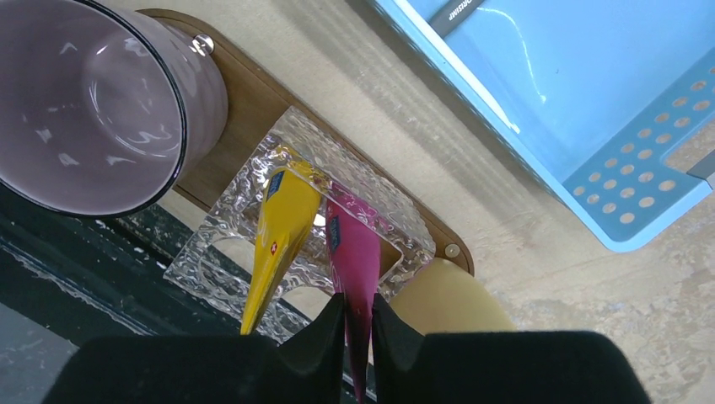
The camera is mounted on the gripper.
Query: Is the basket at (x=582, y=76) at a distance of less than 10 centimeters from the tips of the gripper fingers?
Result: no
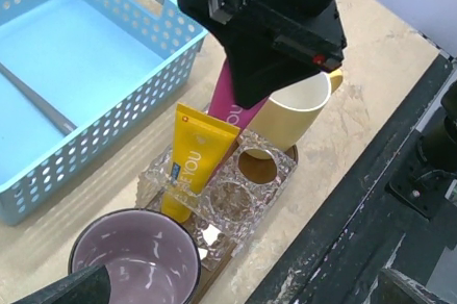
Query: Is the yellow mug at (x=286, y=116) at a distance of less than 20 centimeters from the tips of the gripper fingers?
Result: no
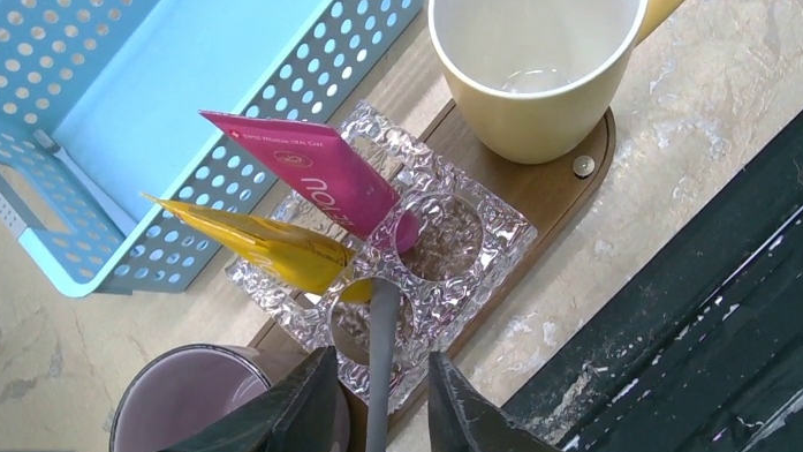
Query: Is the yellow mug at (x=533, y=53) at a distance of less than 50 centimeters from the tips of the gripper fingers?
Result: yes
